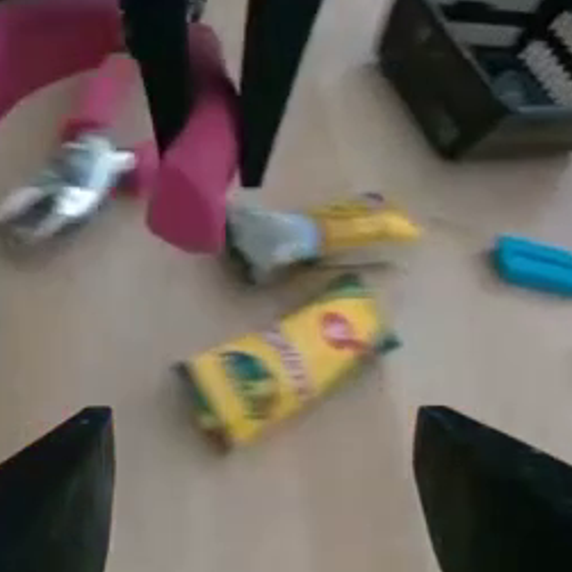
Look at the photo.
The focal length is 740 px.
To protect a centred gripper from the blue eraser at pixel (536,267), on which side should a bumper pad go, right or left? Right
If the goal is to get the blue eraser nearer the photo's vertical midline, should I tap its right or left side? Right
